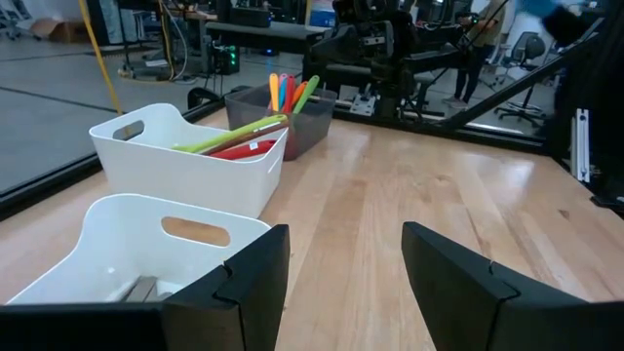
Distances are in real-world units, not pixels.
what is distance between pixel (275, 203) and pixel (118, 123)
around 21.5 centimetres
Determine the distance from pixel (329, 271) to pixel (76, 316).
around 27.8 centimetres
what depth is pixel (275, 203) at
around 39.8 centimetres
